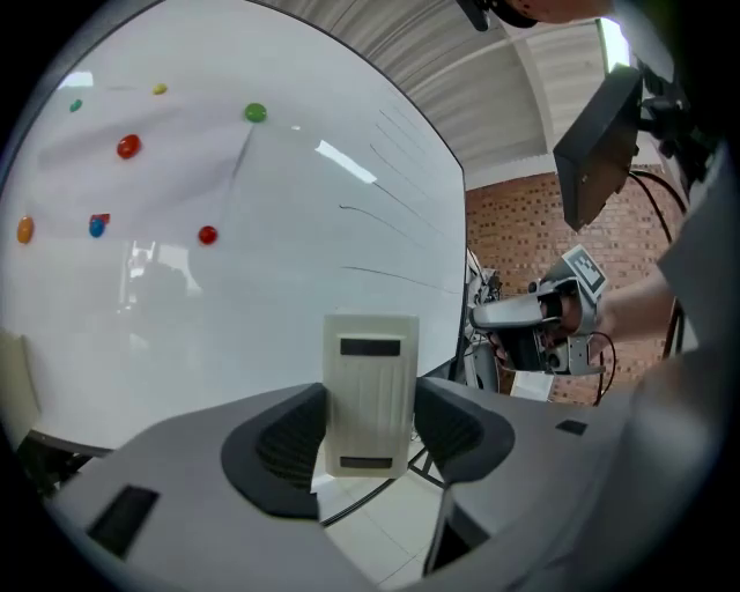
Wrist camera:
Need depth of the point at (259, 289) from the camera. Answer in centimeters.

around 20.5 centimeters

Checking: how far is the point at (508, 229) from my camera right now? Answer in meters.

around 1.608 meters

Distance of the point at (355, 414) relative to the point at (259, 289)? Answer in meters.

around 0.195 meters

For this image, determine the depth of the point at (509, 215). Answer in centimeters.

around 158.5 centimeters

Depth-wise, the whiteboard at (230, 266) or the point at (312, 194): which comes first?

the whiteboard at (230, 266)

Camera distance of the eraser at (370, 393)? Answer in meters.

around 0.085 meters

